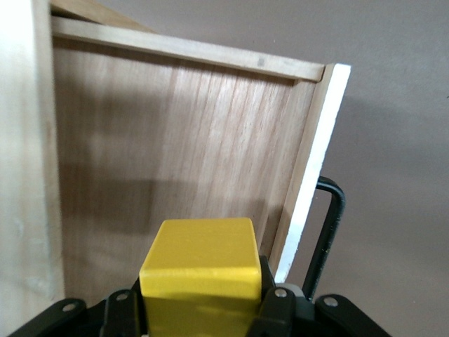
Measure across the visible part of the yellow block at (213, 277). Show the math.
True size ≈ 5.0 cm
Edges: (139, 277), (261, 277)
Size in the image = 261 - 139 = 122 px
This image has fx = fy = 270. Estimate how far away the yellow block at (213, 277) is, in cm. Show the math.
Distance = focal length * true size / size in the image = 270 * 5.0 / 122 = 11.1 cm
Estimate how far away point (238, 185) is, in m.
0.209
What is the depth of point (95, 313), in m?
0.109
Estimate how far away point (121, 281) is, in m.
0.232
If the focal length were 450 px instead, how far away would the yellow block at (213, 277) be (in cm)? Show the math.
Distance = focal length * true size / size in the image = 450 * 5.0 / 122 = 18.4 cm
